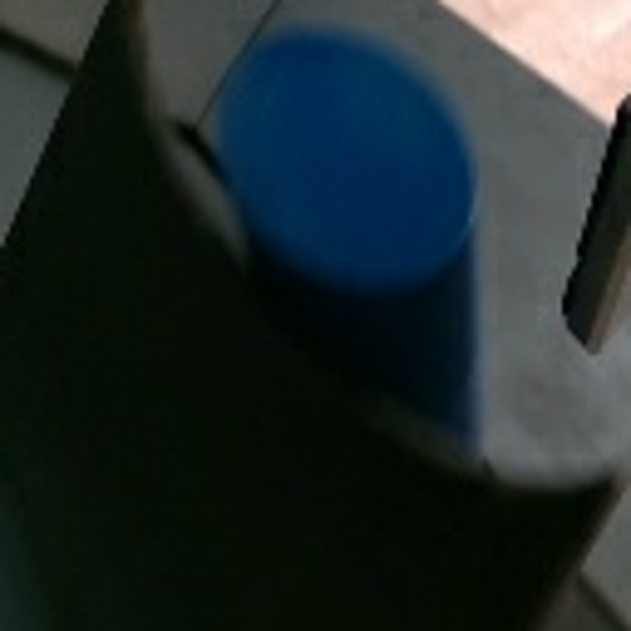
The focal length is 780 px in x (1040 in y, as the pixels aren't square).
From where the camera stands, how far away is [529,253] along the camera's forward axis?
15.68 inches

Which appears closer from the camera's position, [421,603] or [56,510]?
[421,603]

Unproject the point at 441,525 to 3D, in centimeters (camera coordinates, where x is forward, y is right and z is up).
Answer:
(10.2, 1.7, -2.1)

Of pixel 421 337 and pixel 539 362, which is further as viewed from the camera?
pixel 539 362

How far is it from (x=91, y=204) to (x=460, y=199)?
2.93 inches

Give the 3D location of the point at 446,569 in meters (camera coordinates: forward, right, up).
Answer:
(0.102, 0.017, -0.025)

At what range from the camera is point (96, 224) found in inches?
5.89

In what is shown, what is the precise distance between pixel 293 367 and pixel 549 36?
51.0 centimetres

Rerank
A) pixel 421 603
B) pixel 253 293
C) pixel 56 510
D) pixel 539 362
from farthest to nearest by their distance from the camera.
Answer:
pixel 539 362
pixel 56 510
pixel 253 293
pixel 421 603

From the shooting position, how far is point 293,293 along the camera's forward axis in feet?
0.39

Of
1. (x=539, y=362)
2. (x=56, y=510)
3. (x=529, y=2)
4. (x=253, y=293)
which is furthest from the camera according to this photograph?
(x=529, y=2)

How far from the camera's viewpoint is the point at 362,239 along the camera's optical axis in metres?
0.11

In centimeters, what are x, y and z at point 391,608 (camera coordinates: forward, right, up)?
(10.6, 1.1, -3.0)

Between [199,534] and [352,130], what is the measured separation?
5.5 centimetres

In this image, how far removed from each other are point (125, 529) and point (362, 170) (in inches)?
2.45

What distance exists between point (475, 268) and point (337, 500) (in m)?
0.04

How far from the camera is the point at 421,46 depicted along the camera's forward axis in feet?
1.64

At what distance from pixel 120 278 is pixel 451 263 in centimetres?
6.4

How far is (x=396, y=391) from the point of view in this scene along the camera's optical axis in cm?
12.3

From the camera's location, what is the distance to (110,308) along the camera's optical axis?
0.14 meters

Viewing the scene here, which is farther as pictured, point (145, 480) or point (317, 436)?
point (145, 480)

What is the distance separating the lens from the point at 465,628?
0.327ft

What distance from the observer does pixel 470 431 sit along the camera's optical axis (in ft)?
0.47
